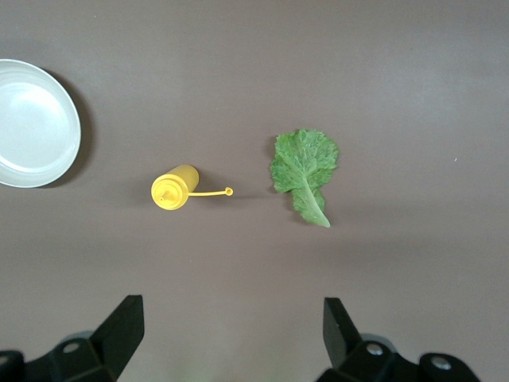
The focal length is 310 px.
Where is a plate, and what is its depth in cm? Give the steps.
Position in the image: (40, 119)
Endpoints: (40, 68), (40, 185)
Size in pixels = 185 - 68 = 117 px
Actual size ~ 18.5 cm
Depth = focal length * actual size / size in pixels = 310 * 18.5 / 117 = 49.0 cm
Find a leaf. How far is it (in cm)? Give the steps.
Position in the image: (305, 161)
Endpoints: (298, 210), (308, 130)
Size in pixels = sqrt((308 - 298)**2 + (210 - 130)**2) = 81 px
Actual size ~ 13.9 cm
Depth = focal length * actual size / size in pixels = 310 * 13.9 / 81 = 53.2 cm
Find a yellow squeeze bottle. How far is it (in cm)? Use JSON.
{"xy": [172, 189], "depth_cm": 38.7}
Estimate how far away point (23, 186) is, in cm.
50.3
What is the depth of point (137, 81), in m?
0.502
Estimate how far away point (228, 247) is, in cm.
56.6
